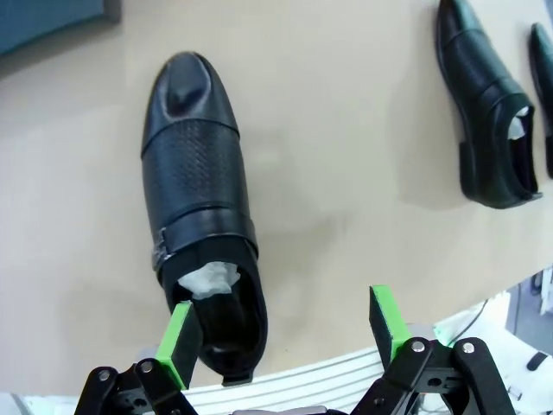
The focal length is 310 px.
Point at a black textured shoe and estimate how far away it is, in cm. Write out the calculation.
Pixel: (193, 163)
Edges: (150, 226), (248, 212)
Apparent span = sqrt((248 - 150)**2 + (226 - 212)**2) = 99 px
True span ~ 7.7 cm
Distance from the camera = focal length * true span / apparent span = 310 * 7.7 / 99 = 24.1 cm
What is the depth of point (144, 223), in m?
0.28
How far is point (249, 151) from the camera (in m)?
0.29
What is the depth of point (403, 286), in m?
0.35
